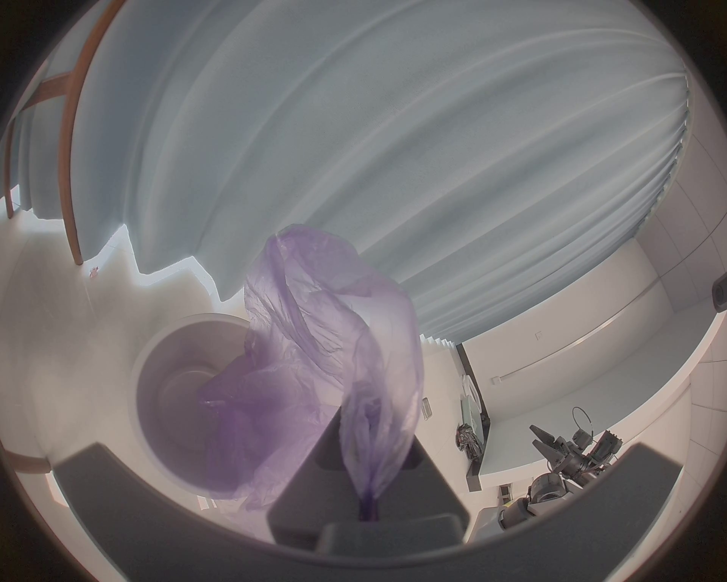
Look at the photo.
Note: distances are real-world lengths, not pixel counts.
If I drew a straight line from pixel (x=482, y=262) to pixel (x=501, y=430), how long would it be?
190.9 cm.

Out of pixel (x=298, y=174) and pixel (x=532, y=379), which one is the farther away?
Pixel (x=532, y=379).

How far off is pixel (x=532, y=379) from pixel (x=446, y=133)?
240.6 cm.

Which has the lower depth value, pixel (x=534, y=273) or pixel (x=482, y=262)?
Pixel (x=482, y=262).

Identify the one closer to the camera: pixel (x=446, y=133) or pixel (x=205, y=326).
Pixel (x=205, y=326).

